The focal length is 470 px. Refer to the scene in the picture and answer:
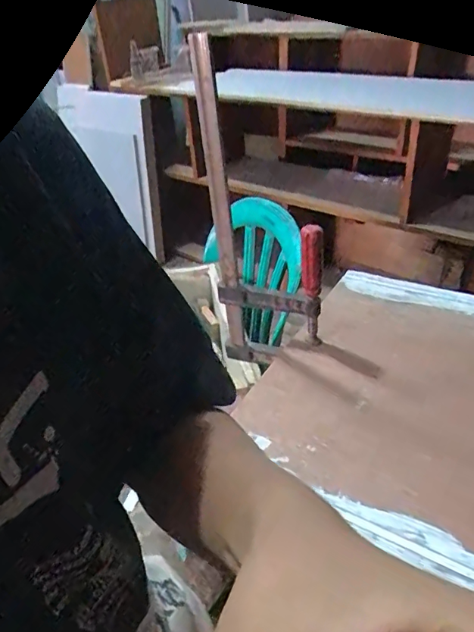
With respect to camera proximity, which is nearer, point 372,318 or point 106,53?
point 372,318

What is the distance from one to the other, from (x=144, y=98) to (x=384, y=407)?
1.871 m

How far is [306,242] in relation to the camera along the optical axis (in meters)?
0.629

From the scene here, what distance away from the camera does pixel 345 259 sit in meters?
2.176

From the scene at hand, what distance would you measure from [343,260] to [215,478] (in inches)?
79.42

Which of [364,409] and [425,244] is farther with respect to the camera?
[425,244]

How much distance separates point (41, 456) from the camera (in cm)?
20.8

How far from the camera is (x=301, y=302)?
26.83 inches

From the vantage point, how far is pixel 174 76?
2.004 metres

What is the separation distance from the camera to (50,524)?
327 millimetres

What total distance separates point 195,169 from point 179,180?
86 millimetres

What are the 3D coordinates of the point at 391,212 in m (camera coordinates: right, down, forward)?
(0.508, -0.340, 1.546)

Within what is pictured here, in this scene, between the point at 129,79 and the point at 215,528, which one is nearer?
the point at 215,528

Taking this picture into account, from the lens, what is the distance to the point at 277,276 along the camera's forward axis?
3.452ft

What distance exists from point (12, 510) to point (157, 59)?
2.229 meters

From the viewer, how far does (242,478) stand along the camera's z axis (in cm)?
22.5

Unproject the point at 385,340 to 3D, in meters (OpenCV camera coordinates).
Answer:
(0.236, 0.039, 0.749)

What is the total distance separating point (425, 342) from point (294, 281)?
0.341m

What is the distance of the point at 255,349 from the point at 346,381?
17.5 centimetres

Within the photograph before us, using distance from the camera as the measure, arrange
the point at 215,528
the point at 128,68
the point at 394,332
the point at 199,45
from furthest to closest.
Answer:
the point at 128,68
the point at 394,332
the point at 199,45
the point at 215,528

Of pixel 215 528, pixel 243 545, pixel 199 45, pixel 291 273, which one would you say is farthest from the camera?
pixel 291 273

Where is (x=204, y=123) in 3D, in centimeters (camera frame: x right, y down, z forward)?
(-4.0, -24.0, 58.7)

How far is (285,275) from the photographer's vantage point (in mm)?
1029
